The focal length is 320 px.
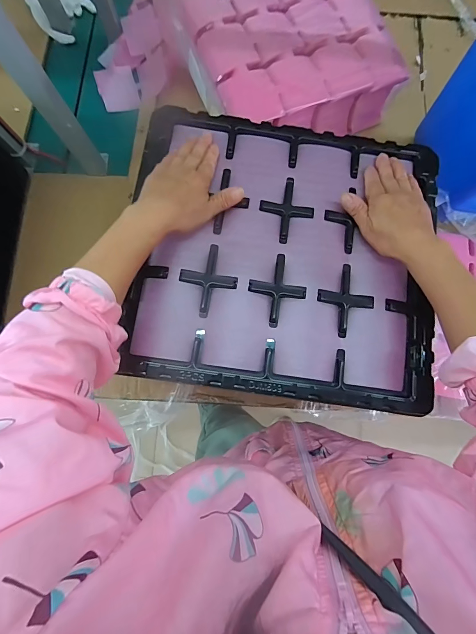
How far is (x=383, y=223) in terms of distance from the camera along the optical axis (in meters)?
0.348

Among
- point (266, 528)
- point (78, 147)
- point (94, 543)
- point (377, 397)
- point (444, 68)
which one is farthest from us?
point (444, 68)

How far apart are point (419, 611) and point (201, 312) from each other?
0.292m

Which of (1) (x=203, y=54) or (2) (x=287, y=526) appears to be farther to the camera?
(1) (x=203, y=54)

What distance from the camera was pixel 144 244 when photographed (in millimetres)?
320

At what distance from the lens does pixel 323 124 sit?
590 mm

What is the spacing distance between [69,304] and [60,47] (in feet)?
2.532

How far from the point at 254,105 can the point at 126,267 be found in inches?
15.04

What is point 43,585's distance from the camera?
157 millimetres

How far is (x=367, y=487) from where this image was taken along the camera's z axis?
0.260m

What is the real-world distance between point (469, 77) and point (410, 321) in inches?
16.81

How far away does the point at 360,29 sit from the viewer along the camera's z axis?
525 mm

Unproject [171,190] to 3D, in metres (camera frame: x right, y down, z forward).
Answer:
(-0.072, -0.138, 0.345)

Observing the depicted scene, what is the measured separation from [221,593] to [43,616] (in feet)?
0.270

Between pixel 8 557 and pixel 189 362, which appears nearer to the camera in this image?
pixel 8 557

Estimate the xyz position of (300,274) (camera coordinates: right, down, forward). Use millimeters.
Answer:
(75, -51, 379)

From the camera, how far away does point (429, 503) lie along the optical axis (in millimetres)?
237

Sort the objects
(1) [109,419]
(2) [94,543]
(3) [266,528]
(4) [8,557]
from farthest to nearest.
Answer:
(1) [109,419] > (3) [266,528] > (2) [94,543] > (4) [8,557]

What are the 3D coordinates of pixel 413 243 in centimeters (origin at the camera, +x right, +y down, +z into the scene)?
(18.6, -7.9, 33.2)

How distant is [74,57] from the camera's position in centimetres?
70.4

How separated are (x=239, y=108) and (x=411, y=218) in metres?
0.343

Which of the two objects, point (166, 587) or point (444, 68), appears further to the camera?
point (444, 68)

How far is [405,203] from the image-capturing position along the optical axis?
353 mm
